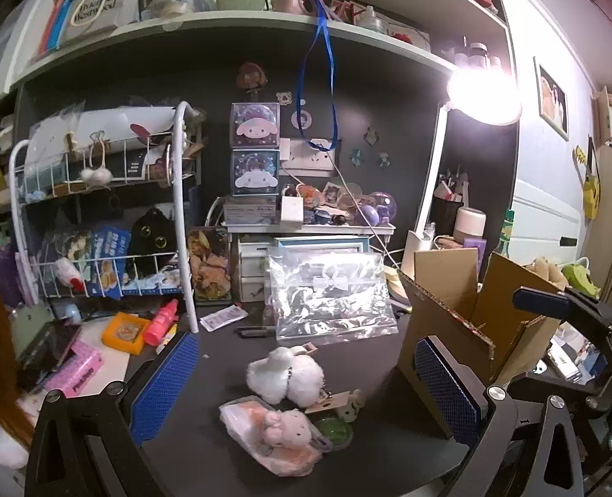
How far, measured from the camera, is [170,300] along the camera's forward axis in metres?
0.457

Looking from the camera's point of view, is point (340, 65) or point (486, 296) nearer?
point (486, 296)

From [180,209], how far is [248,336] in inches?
8.94

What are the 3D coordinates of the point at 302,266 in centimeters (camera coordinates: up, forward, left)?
(-3.1, 44.8, 0.5)

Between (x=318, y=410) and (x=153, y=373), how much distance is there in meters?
0.235

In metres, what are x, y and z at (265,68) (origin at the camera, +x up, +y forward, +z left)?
(0.431, 0.500, 0.095)

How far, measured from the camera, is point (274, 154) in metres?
0.455

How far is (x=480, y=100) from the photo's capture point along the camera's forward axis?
359 mm

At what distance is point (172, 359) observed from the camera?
0.265 feet

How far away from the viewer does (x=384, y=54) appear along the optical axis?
38.2cm

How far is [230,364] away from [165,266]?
0.189 m

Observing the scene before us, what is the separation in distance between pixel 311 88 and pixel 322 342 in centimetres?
56.5

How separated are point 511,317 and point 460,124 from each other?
2.106 ft

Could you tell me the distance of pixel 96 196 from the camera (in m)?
0.436

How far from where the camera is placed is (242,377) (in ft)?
1.031

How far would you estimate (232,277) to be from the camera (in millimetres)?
478

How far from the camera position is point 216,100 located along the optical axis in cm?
48.1

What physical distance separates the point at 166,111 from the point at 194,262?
27.3 centimetres

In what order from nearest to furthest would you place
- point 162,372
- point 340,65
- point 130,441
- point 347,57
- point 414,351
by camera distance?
point 130,441 → point 162,372 → point 414,351 → point 347,57 → point 340,65

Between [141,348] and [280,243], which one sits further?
[280,243]

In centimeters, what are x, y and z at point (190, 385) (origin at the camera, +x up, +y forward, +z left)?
(-18.2, 28.5, 15.5)

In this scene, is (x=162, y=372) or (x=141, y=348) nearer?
(x=162, y=372)

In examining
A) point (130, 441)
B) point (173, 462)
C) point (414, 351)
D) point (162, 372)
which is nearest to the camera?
point (130, 441)
